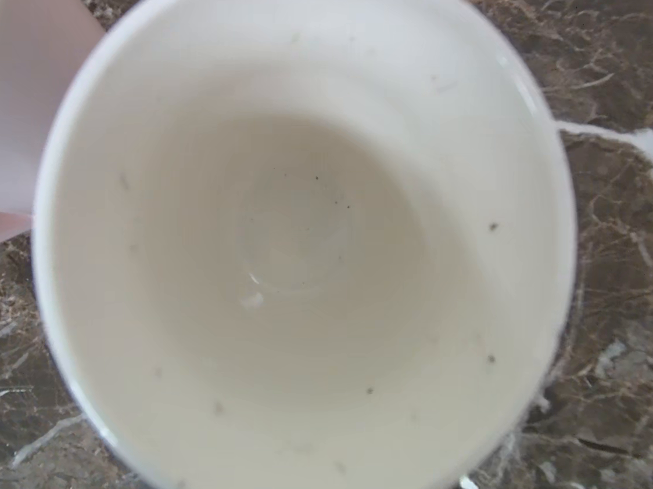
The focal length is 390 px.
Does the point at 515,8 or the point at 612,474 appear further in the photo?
the point at 515,8

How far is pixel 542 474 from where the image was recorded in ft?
0.52

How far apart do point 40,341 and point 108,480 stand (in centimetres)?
6.7

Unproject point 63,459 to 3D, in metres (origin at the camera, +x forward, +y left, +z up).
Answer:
(0.173, 0.117, -0.089)

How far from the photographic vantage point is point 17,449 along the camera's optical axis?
0.576ft

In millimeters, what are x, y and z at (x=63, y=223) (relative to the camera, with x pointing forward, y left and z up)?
(54, 38, 3)

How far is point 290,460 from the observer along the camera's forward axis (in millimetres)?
66

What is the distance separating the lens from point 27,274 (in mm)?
185

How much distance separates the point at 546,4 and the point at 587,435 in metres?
0.17

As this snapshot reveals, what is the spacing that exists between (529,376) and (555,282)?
0.046 feet

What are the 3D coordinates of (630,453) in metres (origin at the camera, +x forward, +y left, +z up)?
(0.157, -0.113, -0.073)

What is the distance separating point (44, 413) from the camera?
0.18 metres

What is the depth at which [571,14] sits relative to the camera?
17.8cm

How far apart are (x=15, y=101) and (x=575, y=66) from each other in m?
0.21

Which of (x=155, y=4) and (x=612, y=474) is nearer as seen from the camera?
(x=155, y=4)

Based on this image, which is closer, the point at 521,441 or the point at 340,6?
the point at 340,6

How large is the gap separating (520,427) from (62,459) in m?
0.19

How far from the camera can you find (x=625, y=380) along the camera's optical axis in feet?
0.53

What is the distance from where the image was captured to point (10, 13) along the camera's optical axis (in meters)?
0.09

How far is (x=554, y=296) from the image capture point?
63 mm

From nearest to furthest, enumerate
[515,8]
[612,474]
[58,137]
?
[58,137]
[612,474]
[515,8]

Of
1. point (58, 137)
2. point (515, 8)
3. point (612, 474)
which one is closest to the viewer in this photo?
point (58, 137)
